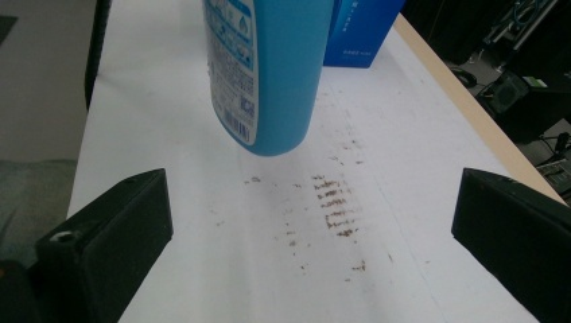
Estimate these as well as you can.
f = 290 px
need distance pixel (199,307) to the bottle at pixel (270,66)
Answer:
18.5 cm
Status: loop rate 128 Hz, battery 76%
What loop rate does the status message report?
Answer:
The status message reports a loop rate of 128 Hz.
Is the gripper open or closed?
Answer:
It is open.
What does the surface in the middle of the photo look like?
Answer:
It is a white tabletop with a light wood-coloured edge and some brown marks on it.
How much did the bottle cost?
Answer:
The photo doesn't show what the bottle cost, so I can't tell.
